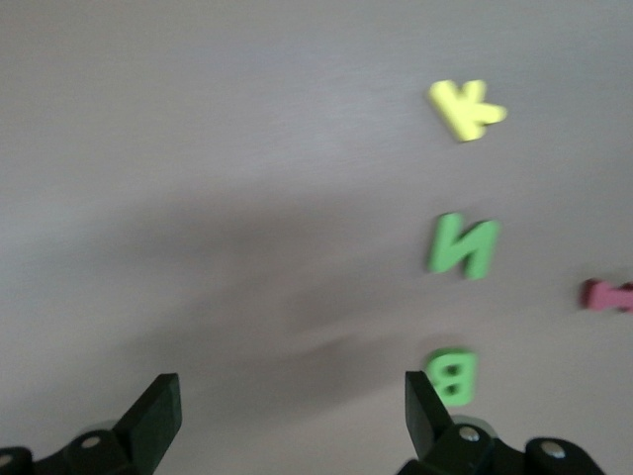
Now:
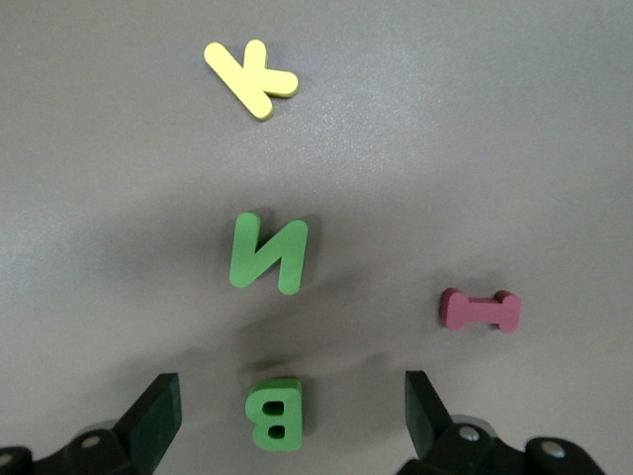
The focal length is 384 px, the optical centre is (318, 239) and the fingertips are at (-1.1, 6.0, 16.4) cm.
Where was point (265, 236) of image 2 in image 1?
[461, 231]
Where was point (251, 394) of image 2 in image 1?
[435, 358]
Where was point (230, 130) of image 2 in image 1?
[439, 147]
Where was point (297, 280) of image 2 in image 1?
[484, 268]
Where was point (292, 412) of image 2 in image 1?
[470, 373]
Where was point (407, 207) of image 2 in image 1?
[571, 214]
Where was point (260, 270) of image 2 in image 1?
[456, 259]
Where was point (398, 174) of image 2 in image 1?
[570, 188]
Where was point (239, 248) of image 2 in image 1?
[441, 241]
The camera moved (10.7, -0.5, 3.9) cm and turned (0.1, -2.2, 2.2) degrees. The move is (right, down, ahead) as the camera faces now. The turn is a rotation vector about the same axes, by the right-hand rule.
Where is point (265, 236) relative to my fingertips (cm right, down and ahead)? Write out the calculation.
Same point in image 1: (461, 231)
Lens distortion: small
Without the rotation = (461, 231) rotated by (-0.1, 2.2, -2.2) degrees = (478, 226)
Disparity in x = 478 − 265 = 213 px
Pixels from centre = 478 − 318 = 160 px
Depth = (focal length × move right − pixels from centre × move ahead) / disparity = (384 × 10.7 − 160 × 3.9) / 213 = (4108.8 − 624) / 213 = 3484.8 / 213 = 16.4 cm
Right of the camera = (x − centre x) × depth / focal length = (265 − 318) × 16.4 / 384 = -2.3 cm
Down from the camera = (y − centre y) × depth / focal length = (236 − 239) × 16.4 / 384 = -0.1 cm
From the fingertips = (right, down, depth) − fingertips = (-2.3, -0.1, 16.4) − (-1.1, 6.0, 16.4) = (-1.2, -6.1, 0.0) cm
Would the fingertips close on that exact spot? no
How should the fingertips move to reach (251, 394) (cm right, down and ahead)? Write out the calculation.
Same point in image 1: (435, 358)
Lens distortion: small
Without the rotation = (435, 358) rotated by (-0.1, 2.2, -2.2) degrees = (456, 355)
Disparity in x = 456 − 251 = 205 px
Pixels from centre = 456 − 318 = 138 px
Depth = (focal length × move right − pixels from centre × move ahead) / disparity = (384 × 10.7 − 138 × 3.9) / 205 = (4108.8 − 538.2) / 205 = 3570.6 / 205 = 17.4 cm
Right of the camera = (x − centre x) × depth / focal length = (251 − 318) × 17.4 / 384 = -3.0 cm
Down from the camera = (y − centre y) × depth / focal length = (394 − 239) × 17.4 / 384 = 7.0 cm
From the fingertips = (right, down, depth) − fingertips = (-3.0, 7.0, 17.4) − (-1.1, 6.0, 16.4) = (-1.9, 1.0, 1.0) cm
Would the fingertips close on that exact spot? maybe
